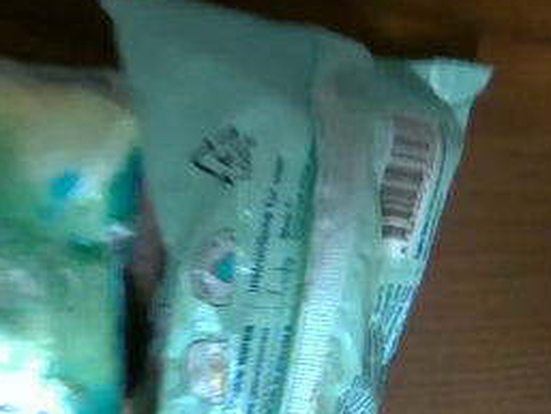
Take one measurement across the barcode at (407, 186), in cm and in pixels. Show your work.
Physical span ≈ 2.3 cm
Opposite edges: (399, 237), (419, 119)
Span in pixels = √((419 - 399)² + (237 - 119)²) = 120 px
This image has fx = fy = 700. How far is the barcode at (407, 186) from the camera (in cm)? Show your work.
Distance = focal length · physical span / span in pixels = 700 · 2.3 / 120 = 13.4 cm
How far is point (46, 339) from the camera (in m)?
0.12
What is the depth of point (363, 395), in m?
0.14
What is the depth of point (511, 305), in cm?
17.5
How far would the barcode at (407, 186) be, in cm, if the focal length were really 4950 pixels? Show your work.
Distance = focal length · physical span / span in pixels = 4950 · 2.3 / 120 = 94.9 cm
